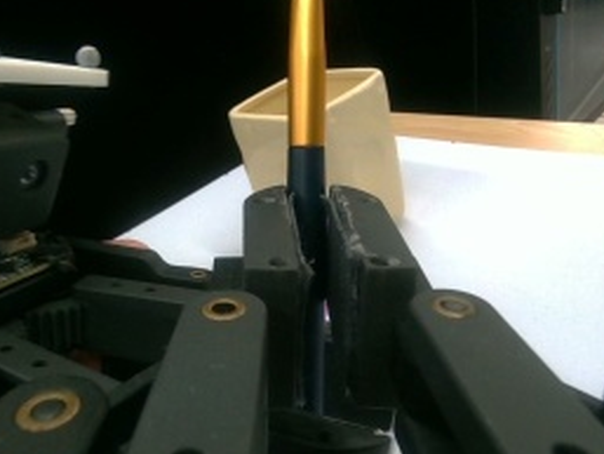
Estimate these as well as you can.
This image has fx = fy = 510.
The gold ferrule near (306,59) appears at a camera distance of 9.9 centimetres.
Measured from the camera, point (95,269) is 15.9 centimetres away.
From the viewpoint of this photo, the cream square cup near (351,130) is 30.7 centimetres away.
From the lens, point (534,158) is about 41.5 centimetres away.
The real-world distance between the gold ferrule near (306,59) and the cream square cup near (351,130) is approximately 21.2 centimetres.
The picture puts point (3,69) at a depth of 13.0 centimetres.
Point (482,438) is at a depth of 5.2 centimetres.
